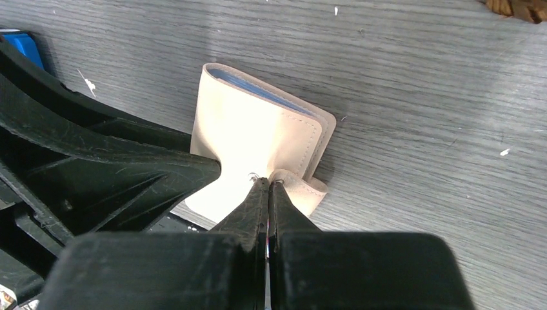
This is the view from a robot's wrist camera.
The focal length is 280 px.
[request] Please report the distance between the lens and the spot at <402, 111>. I need it in cm. Round it.
[reply] Somewhere near 13 cm.
[request] Range to the spot at <275, 74> (cm)? Round it.
[reply] Somewhere near 15 cm.
[request] The spot at <41, 61> or the spot at <353, 49>: which one is nearer the camera?
[reply] The spot at <353, 49> is in front.
[request] Distance of the spot at <41, 61> relative to the spot at <507, 141> (cm)? Round it.
[reply] About 32 cm, straight-line.
[request] Depth reading at the spot at <507, 141> (cm)? Round it.
[reply] Its depth is about 12 cm.
[request] The spot at <275, 74> and the spot at <353, 49>: distance (cm)? Round it.
[reply] Close to 4 cm.
[request] What's the distance to the spot at <55, 106> from the camera position (cm)? Round it.
[reply] Roughly 12 cm from the viewpoint.
[request] Straight-line distance, the spot at <402, 111> to the spot at <55, 106> (cm)? Round it.
[reply] Approximately 16 cm.
